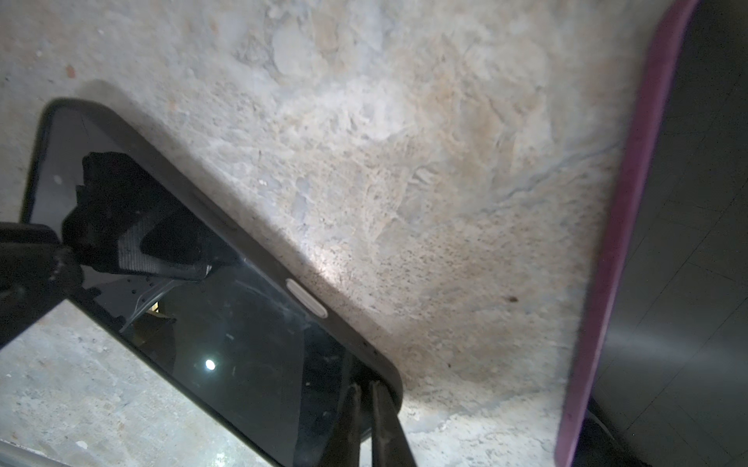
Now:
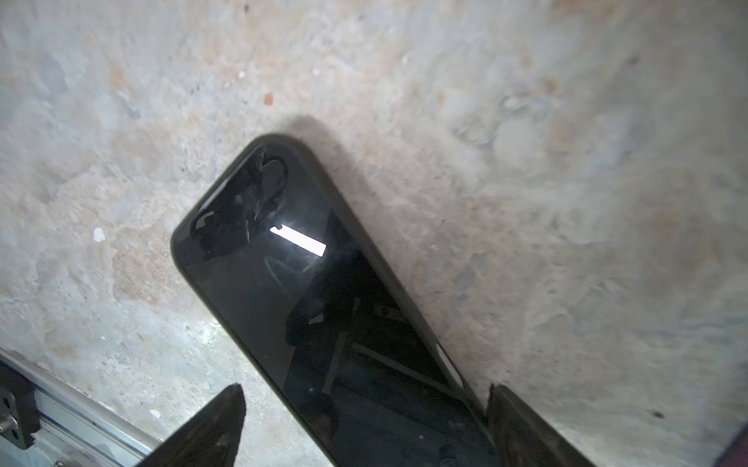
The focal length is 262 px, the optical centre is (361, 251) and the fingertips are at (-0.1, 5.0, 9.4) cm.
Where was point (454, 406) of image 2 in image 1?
[326, 340]
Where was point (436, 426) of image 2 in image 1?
[315, 367]
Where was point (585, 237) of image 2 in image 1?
[384, 131]
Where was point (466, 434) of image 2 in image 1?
[341, 364]
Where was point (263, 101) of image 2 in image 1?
[66, 75]
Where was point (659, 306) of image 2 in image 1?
[471, 183]
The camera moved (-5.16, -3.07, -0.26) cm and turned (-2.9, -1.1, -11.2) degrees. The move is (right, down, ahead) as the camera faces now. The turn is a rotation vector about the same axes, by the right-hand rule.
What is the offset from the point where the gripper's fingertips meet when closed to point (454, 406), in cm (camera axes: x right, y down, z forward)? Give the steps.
Match in image 1: (326, 340)
Lens distortion: small
With the camera's turn undone = (326, 340) rotated by (2.9, 1.1, 11.2) degrees = (317, 317)
Disparity in x = 317 - 454 = -137 px
Pixels from centre = 317 - 361 = -44 px
Depth = (focal length · move right - pixels from centre · move ahead) / disparity = (262 · (-5.16) - (-44) · (-0.26)) / (-137) = (-1351.92 - 11.44) / (-137) = -1363.36 / (-137) = 10.0 cm
Right of the camera ≈ 3.5 cm
Down from the camera ≈ 5.5 cm
From the fingertips = (right, down, depth) - fingertips = (3.5, 5.5, 10.0) - (-0.1, 5.0, 9.4) = (3.6, 0.5, 0.6) cm
Between the fingers? maybe
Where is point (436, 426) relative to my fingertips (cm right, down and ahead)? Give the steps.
Match in image 1: (315, 367)
Lens distortion: small
With the camera's turn undone = (315, 367) rotated by (2.9, 1.1, 11.2) degrees = (301, 341)
Disparity in x = 301 - 436 = -135 px
Pixels from centre = 301 - 361 = -60 px
Depth = (focal length · move right - pixels from centre · move ahead) / disparity = (262 · (-5.16) - (-60) · (-0.26)) / (-135) = (-1351.92 - 15.6) / (-135) = -1367.52 / (-135) = 10.1 cm
Right of the camera ≈ 2.9 cm
Down from the camera ≈ 6.3 cm
From the fingertips = (right, down, depth) - fingertips = (2.9, 6.3, 10.1) - (-0.1, 5.0, 9.4) = (3.0, 1.3, 0.7) cm
Between the fingers? maybe
